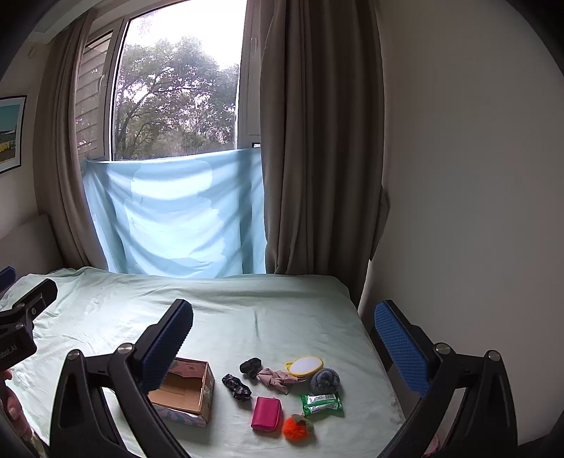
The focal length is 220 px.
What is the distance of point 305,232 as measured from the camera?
39.99 inches

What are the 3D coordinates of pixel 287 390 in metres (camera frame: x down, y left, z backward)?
(0.434, -0.014, -0.513)

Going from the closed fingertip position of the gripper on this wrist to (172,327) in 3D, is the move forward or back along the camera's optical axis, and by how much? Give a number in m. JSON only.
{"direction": "back", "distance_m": 0.040}

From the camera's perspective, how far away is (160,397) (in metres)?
0.425

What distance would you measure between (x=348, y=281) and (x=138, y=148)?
4.756 ft

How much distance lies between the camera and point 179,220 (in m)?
1.135

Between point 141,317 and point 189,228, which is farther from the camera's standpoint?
point 189,228

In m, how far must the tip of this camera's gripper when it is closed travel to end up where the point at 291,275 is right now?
0.929

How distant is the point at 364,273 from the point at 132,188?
140.6 cm

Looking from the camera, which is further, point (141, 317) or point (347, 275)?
point (347, 275)

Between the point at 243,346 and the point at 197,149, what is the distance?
3.243 feet

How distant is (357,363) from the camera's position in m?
0.605

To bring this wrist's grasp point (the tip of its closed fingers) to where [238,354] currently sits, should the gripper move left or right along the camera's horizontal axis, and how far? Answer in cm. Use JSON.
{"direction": "left", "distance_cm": 14.8}

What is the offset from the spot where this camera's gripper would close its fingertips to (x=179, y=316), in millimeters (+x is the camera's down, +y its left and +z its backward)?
(3, 53, 32)

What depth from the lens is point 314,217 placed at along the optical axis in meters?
1.026

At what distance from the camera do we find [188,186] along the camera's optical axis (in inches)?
42.10

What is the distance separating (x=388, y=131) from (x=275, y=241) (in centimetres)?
73.6

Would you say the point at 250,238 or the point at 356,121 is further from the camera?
the point at 250,238

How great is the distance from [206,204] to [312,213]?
56.7 centimetres

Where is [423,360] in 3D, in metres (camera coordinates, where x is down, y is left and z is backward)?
(0.050, -0.058, -0.065)

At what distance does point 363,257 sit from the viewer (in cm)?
106.6

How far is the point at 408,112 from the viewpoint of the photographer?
63.6 cm

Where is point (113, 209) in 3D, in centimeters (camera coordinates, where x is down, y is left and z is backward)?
(-18.8, 107.4, -106.9)

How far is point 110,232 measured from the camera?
3.650ft

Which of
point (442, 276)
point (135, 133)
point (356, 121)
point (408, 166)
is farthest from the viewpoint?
point (135, 133)

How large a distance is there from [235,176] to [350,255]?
2.392 feet

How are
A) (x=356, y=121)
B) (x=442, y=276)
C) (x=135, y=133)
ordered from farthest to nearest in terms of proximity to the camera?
(x=135, y=133), (x=356, y=121), (x=442, y=276)
